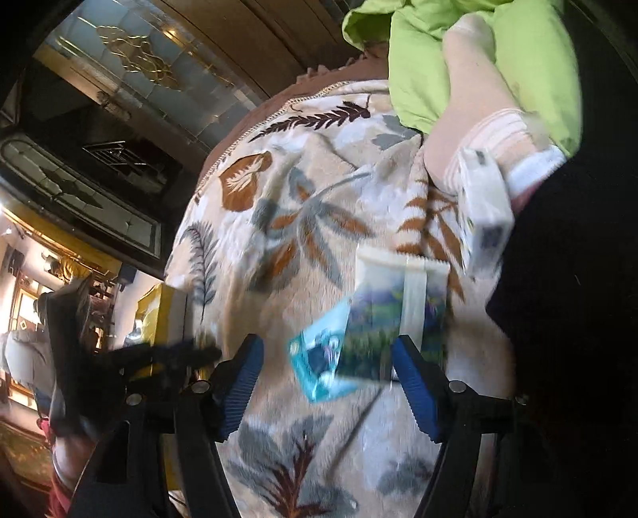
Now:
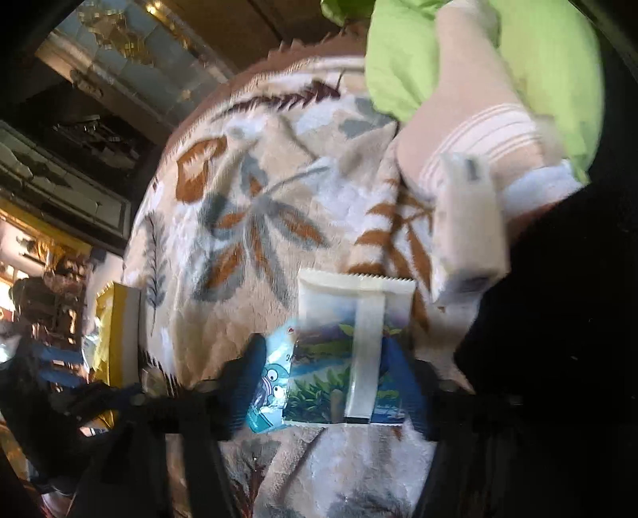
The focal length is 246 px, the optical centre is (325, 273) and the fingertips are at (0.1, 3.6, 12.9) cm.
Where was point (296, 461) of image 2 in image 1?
[350, 430]
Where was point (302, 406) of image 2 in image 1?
[355, 363]
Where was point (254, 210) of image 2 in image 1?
[305, 212]
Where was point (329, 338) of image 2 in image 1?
[383, 302]
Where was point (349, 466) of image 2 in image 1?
[401, 429]
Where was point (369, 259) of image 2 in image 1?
[410, 241]
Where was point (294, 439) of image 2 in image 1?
[349, 406]
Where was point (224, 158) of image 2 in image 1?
[271, 170]
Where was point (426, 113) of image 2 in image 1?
[443, 123]
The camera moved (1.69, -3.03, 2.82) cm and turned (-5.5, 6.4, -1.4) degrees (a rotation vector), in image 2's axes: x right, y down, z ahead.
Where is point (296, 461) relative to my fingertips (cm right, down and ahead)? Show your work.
Match in image 1: (350, 430)
Lens distortion: too large to triangulate
Depth ≈ 13.1 cm
Right of the camera ≈ -2.0 cm
Down from the camera ≈ 12.8 cm
From the fingertips = (right, down, depth) − fingertips = (-2.0, 12.8, 13.1) − (0.1, 3.6, 12.9) = (-2.1, 9.2, 0.2) cm
Between the fingers? no
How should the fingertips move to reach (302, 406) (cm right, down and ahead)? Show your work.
Match in image 1: (355, 363)
Lens distortion: too large to triangulate
Depth ≈ 11.5 cm
Right of the camera ≈ -1.2 cm
Down from the camera ≈ 6.9 cm
From the fingertips = (right, down, depth) − fingertips = (-1.2, 6.9, 11.5) − (0.1, 3.6, 12.9) = (-1.3, 3.3, -1.4) cm
Between the fingers? no
